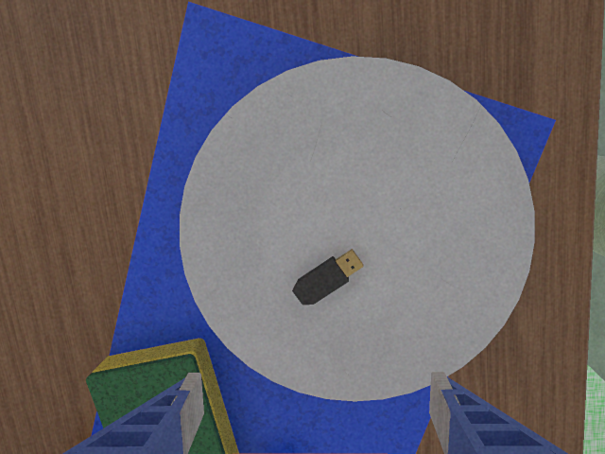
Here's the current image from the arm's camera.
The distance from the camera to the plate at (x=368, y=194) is 26.2 cm.
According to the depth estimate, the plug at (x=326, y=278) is 26.7 cm from the camera.
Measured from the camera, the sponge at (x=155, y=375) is 27.2 cm away.
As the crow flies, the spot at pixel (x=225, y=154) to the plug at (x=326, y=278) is 9.1 cm.
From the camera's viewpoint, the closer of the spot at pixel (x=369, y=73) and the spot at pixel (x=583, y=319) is the spot at pixel (x=369, y=73).
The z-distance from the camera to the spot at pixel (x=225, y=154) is 25.0 cm.
